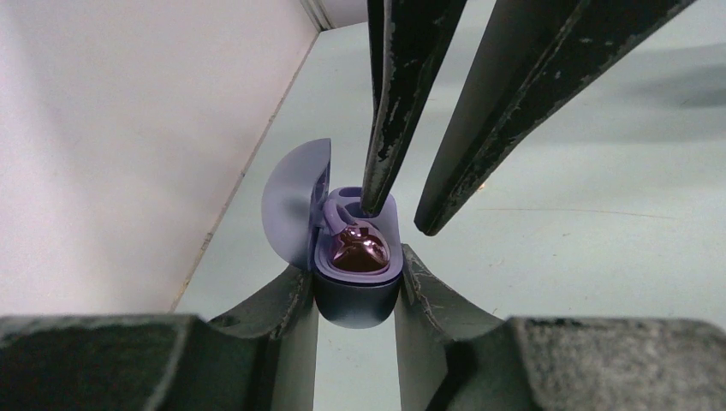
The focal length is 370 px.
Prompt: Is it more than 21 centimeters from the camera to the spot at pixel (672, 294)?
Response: yes

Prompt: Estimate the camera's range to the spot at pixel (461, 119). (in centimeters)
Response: 9.3

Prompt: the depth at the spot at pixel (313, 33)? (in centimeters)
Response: 84.7

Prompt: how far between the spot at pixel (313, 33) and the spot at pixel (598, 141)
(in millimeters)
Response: 661

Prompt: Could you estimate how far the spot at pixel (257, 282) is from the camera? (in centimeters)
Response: 52.6

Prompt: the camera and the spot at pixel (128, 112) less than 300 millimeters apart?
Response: no

